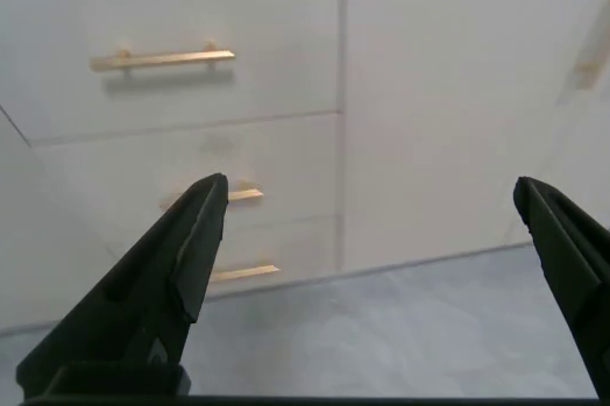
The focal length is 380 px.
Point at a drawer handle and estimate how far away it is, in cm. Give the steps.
Location: (123, 62)
Endpoints: (89, 62), (230, 50)
Size in the image = sqrt((230 - 89)^2 + (62 - 50)^2) = 142 px
Physical size ≈ 16.1 cm
Depth = focal length * physical size / size in the image = 380 * 16.1 / 142 = 43.1 cm
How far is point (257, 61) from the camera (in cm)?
49.3
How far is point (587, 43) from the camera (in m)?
0.60
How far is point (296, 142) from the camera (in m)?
0.60
